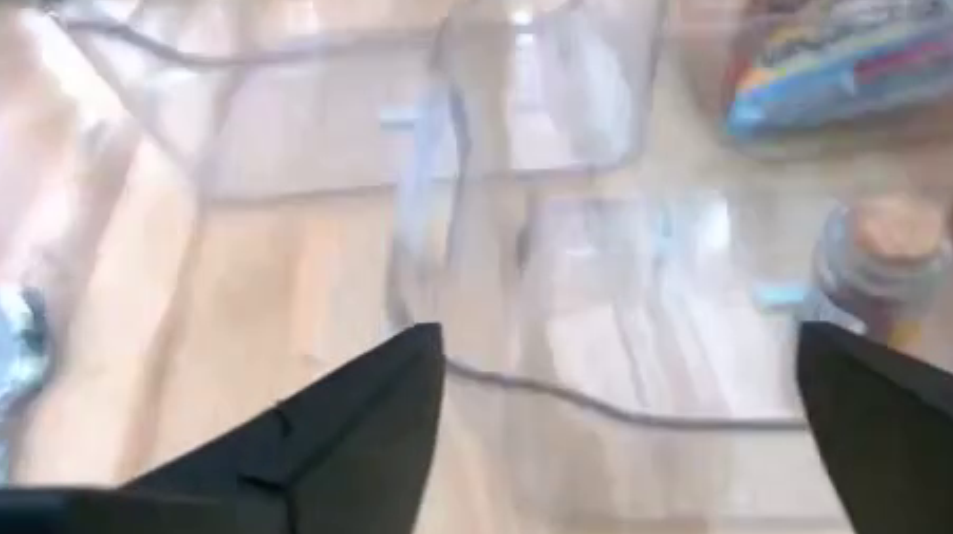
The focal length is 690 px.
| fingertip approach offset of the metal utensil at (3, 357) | 133 millimeters. |
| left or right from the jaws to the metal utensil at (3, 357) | Left. |
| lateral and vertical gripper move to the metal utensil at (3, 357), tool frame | Left: 226 millimeters / down: 83 millimeters. |
